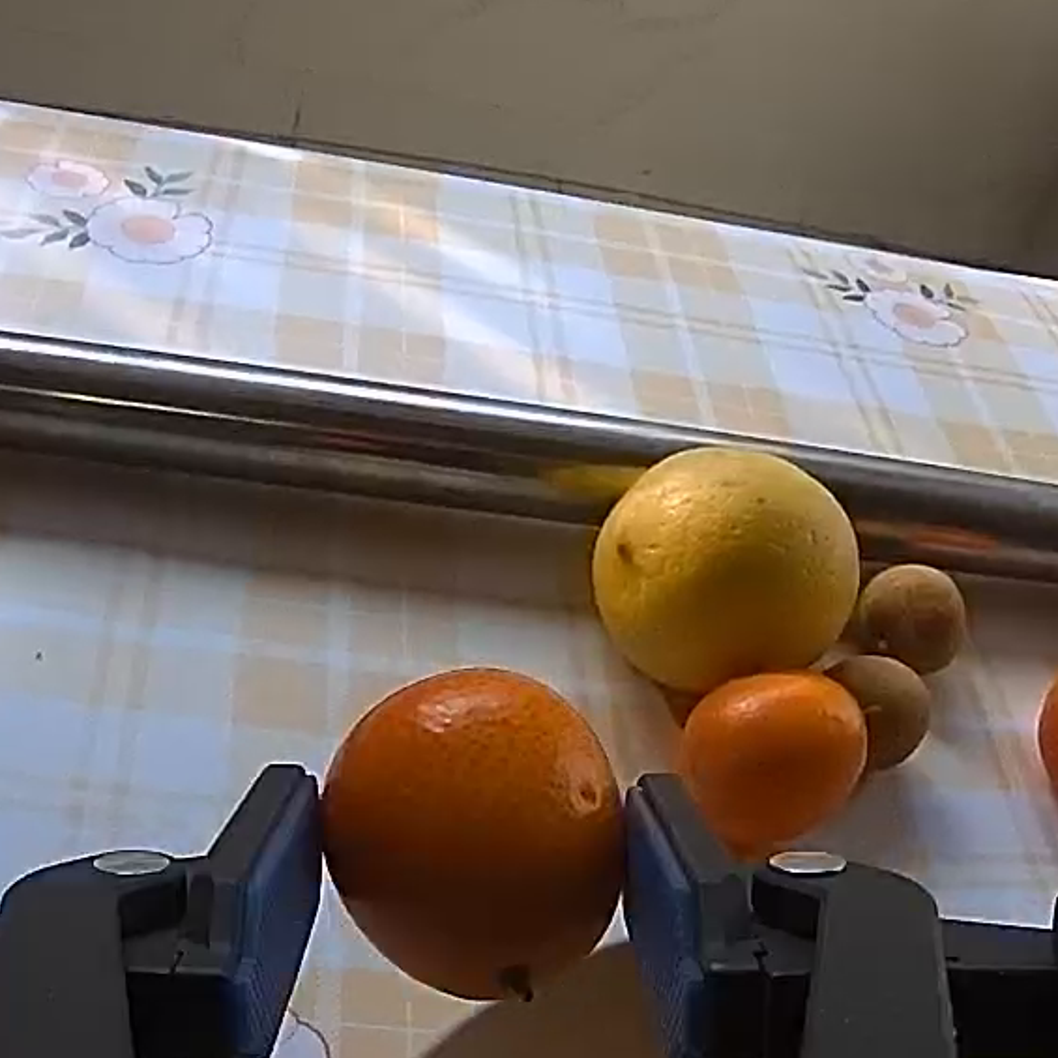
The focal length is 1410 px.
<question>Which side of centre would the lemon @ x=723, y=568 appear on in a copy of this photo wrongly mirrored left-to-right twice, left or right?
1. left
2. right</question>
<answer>2.</answer>
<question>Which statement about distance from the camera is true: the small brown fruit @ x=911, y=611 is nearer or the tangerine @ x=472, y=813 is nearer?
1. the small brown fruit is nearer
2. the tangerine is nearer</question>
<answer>2.</answer>
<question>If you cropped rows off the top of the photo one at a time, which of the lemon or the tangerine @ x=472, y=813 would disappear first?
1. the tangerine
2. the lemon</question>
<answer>2.</answer>
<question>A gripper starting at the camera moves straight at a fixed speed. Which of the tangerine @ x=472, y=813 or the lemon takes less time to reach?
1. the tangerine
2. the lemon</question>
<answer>1.</answer>
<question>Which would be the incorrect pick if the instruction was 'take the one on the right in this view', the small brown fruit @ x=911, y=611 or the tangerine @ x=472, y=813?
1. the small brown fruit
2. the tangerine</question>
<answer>2.</answer>
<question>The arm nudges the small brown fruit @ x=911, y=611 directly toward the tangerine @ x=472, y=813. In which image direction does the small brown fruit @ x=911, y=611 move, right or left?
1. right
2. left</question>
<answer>2.</answer>
